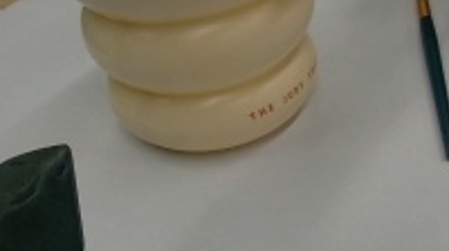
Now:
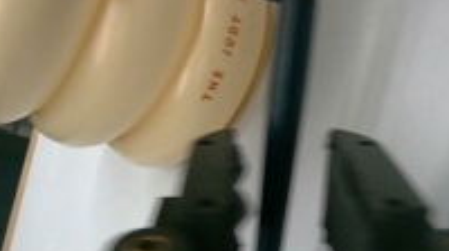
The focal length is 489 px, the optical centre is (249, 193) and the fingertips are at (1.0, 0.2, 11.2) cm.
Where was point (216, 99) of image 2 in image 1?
[256, 121]
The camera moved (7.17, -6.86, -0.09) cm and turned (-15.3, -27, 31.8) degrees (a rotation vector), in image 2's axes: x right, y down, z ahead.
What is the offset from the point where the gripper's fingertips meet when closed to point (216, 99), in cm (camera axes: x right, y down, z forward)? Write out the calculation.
Same point in image 1: (256, 121)
Lens distortion: small
Corrected for the turn = (256, 121) rotated by (15.3, 27, -31.8) degrees = (415, -95)
Parallax in x = 415 - 216 = 199 px
Pixels from centre = 415 - 249 = 166 px
Depth = (focal length * move right - pixels from centre * move ahead) / parallax = (489 * 7.17 - 166 * (-0.09)) / 199 = (3506.13 - (-14.94)) / 199 = 3521.07 / 199 = 17.7 cm
Right of the camera = (x - centre x) * depth / focal length = (216 - 249) * 17.7 / 489 = -1.2 cm
Down from the camera = (y - centre y) * depth / focal length = (99 - 193) * 17.7 / 489 = -3.4 cm
From the fingertips = (right, down, depth) - fingertips = (-1.2, -3.4, 17.7) - (1.0, 0.2, 11.2) = (-2.2, -3.6, 6.5) cm
Between the fingers? no
